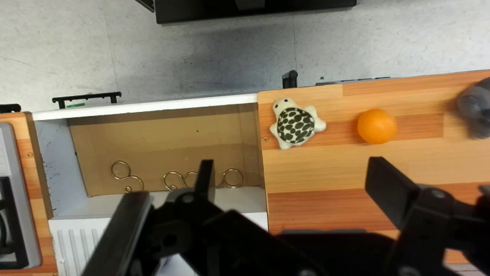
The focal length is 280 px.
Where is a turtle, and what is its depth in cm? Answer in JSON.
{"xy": [296, 124], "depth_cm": 34.8}
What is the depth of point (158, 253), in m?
0.11
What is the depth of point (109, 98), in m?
0.86
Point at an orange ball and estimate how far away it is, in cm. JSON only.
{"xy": [376, 126], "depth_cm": 32.7}
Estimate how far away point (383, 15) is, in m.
0.85
